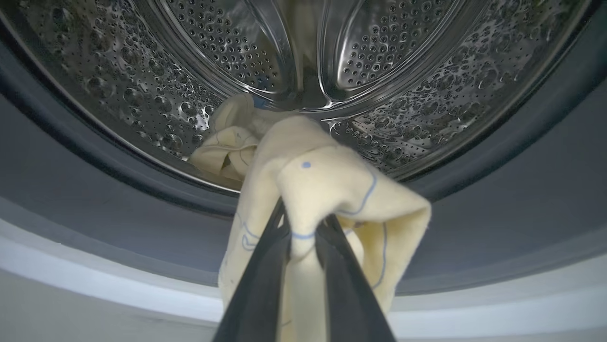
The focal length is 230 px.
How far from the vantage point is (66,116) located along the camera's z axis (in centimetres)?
15.0

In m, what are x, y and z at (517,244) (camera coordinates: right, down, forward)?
(0.103, 0.039, 0.108)

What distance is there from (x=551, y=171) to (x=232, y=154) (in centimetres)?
23.8

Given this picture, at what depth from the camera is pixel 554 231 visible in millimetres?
95

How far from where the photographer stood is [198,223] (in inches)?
7.57

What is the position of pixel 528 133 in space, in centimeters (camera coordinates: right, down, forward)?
(12.5, -1.7, 12.5)

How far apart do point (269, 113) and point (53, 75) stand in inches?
11.27

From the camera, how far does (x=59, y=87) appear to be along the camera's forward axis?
146mm

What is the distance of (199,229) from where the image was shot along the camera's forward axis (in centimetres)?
18.8

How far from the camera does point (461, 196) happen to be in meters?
0.145

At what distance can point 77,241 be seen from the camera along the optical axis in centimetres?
13.8

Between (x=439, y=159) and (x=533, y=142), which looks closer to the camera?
(x=533, y=142)

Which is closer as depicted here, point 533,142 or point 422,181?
point 533,142

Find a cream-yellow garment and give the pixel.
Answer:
[331, 181]

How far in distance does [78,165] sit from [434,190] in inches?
9.74

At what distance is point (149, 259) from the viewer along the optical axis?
0.159m
